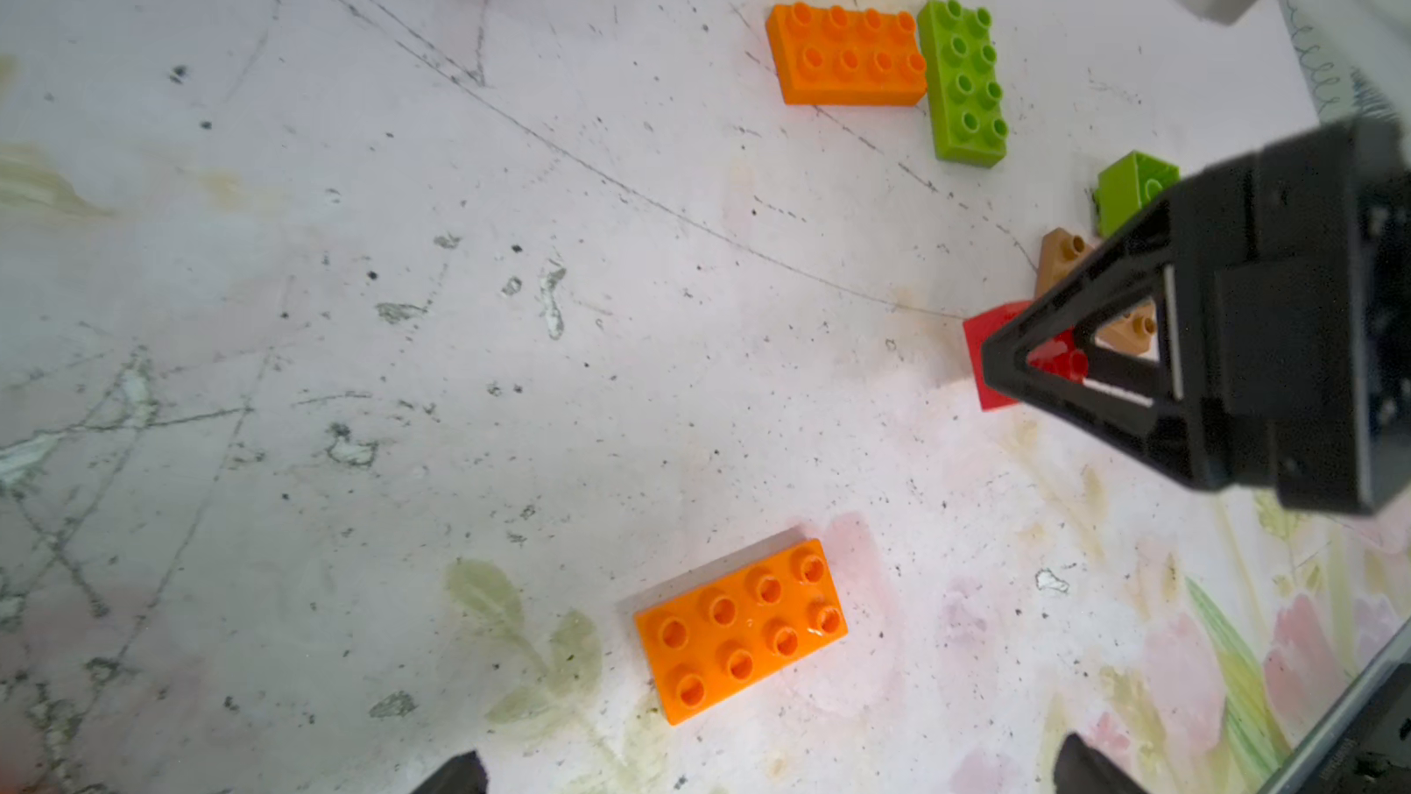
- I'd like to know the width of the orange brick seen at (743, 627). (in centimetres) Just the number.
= 3.1
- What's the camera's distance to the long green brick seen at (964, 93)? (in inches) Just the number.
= 9.6
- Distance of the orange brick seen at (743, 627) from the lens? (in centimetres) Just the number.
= 18.1
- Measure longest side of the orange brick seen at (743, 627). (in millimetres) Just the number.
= 62
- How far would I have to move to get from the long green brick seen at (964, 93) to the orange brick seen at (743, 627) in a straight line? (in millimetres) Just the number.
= 219
